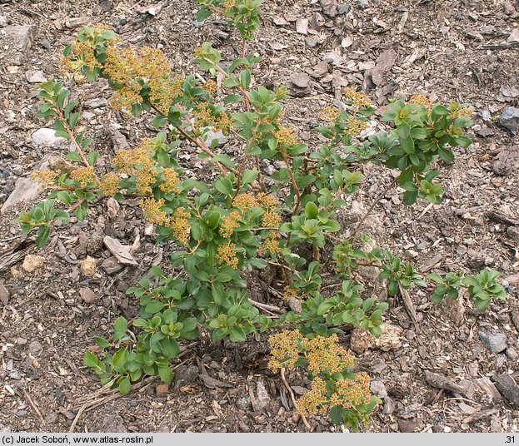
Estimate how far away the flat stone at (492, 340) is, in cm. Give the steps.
Endpoints: (479, 338), (506, 338)
True size ≈ 14.4 cm
Size in the image = 506 - 479 = 27 px
Focal length ≈ 620 px
Distance = focal length · true size / size in the image = 620 · 14.4 / 27 = 330.7 cm
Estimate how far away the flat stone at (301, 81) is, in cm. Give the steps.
Endpoints: (290, 80), (311, 80)
True size ≈ 15.2 cm
Size in the image = 311 - 290 = 21 px
Distance = focal length · true size / size in the image = 620 · 15.2 / 21 = 448.8 cm
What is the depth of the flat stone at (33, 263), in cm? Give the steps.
Endpoints: (22, 263), (43, 263)
True size ≈ 12.1 cm
Size in the image = 43 - 22 = 21 px
Distance = focal length · true size / size in the image = 620 · 12.1 / 21 = 357.2 cm
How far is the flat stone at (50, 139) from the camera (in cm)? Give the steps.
Endpoints: (31, 137), (65, 139)
True size ≈ 23.0 cm
Size in the image = √((65 - 31)² + (139 - 137)²) = 34 px
Distance = focal length · true size / size in the image = 620 · 23.0 / 34 = 419.4 cm
